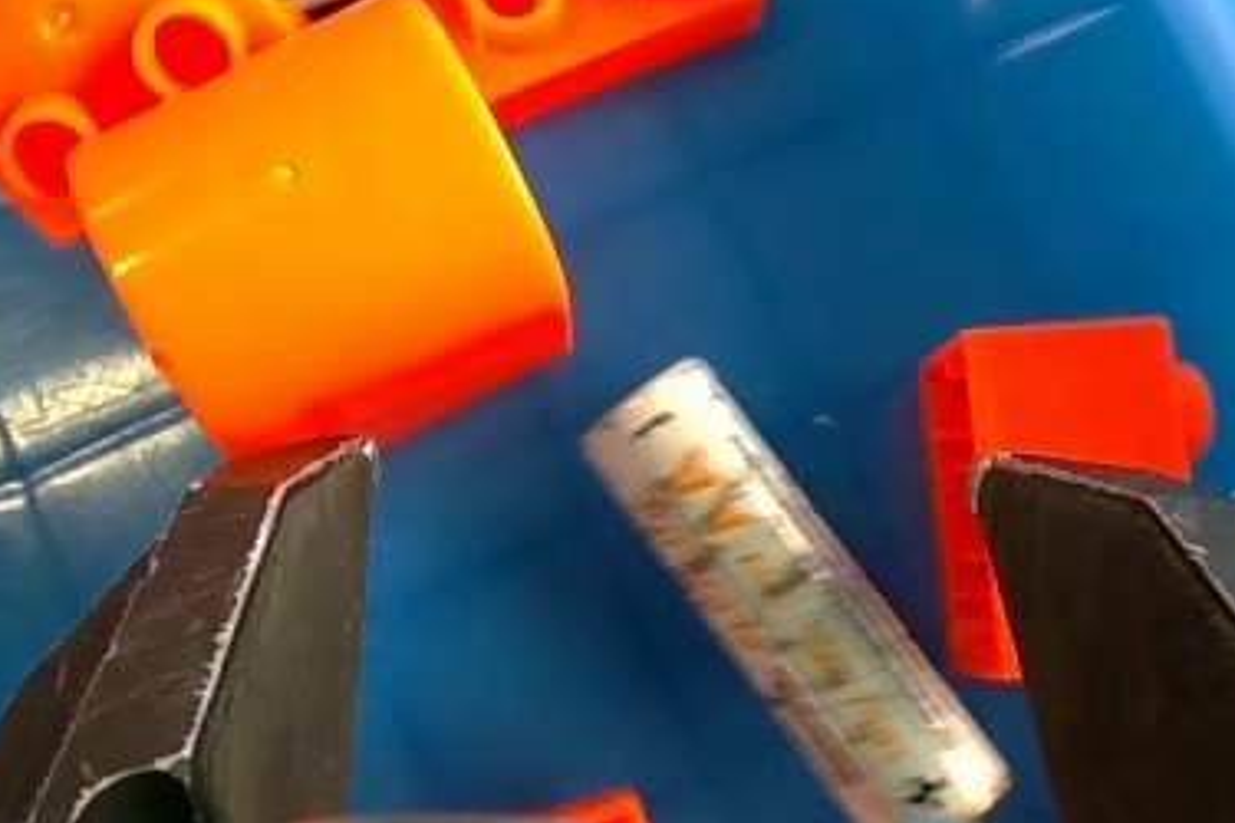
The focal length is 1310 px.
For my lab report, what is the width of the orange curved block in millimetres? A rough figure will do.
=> 31 mm.
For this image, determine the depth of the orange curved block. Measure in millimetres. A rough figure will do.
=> 98 mm.
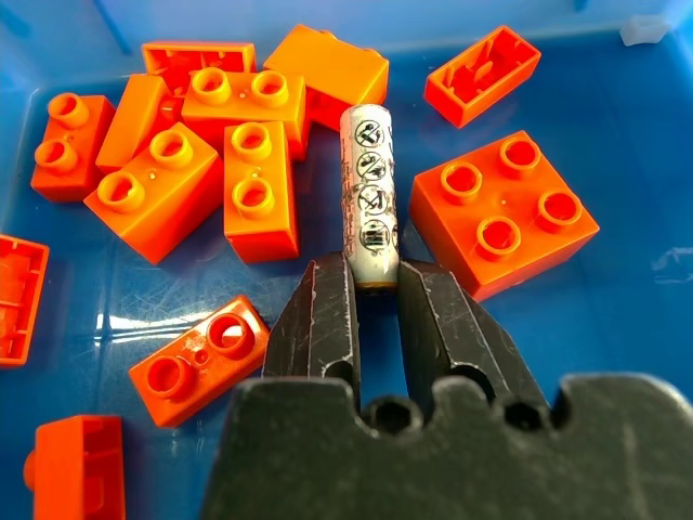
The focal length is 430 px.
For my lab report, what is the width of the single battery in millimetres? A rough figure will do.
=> 13 mm.
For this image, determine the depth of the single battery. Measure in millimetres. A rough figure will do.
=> 105 mm.
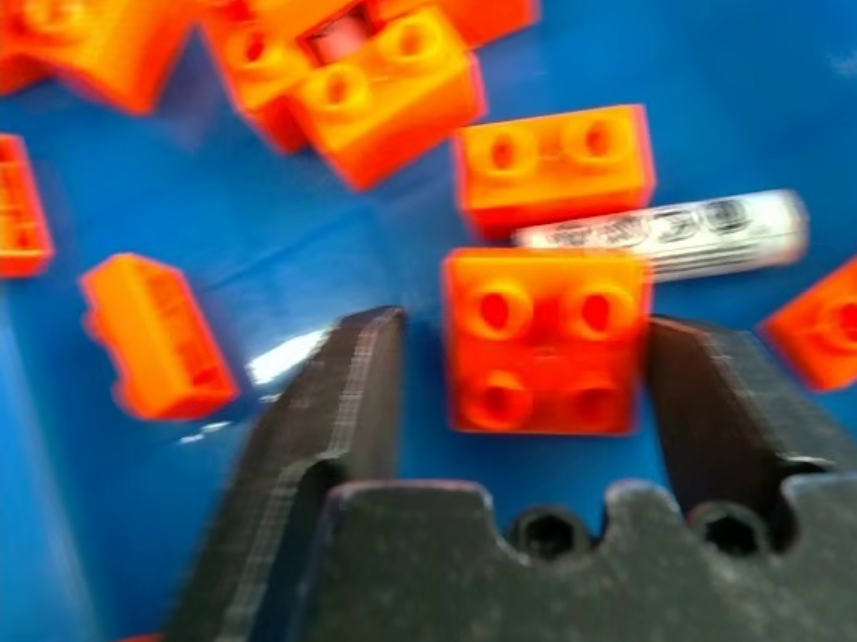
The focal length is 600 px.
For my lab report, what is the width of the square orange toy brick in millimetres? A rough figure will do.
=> 32 mm.
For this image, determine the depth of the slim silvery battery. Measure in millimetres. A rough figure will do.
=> 102 mm.
